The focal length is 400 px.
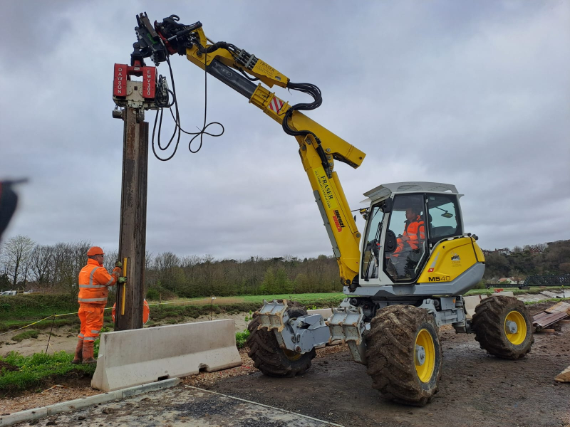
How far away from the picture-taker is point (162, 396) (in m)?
5.13

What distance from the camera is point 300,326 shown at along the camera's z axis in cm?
591

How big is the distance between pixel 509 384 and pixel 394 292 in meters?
1.98

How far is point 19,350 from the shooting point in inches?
601

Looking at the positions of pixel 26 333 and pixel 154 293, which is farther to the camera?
pixel 154 293

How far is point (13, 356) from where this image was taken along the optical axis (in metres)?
6.53

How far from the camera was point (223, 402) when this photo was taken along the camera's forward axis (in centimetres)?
479

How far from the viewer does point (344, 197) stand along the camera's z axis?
24.1 feet

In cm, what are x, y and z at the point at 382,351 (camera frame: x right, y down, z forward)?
(113, 159, 460)

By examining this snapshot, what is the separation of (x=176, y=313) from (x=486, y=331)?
701 inches

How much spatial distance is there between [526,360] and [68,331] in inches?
699

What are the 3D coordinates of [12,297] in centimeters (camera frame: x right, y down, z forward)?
(-1405, 435, 2058)

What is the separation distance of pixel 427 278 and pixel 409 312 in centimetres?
139

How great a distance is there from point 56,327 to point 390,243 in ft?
55.7

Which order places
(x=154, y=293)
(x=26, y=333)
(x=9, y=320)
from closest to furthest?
(x=26, y=333), (x=9, y=320), (x=154, y=293)

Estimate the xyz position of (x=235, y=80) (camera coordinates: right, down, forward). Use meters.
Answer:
(-0.92, -2.48, 7.41)

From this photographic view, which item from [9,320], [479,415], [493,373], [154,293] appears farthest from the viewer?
[154,293]

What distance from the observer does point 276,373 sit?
5.97 metres

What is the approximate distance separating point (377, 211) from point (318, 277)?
138 feet

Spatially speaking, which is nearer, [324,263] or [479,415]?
[479,415]

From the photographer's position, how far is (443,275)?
6297 mm

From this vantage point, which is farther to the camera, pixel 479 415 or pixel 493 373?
pixel 493 373

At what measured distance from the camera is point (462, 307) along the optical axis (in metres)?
6.99
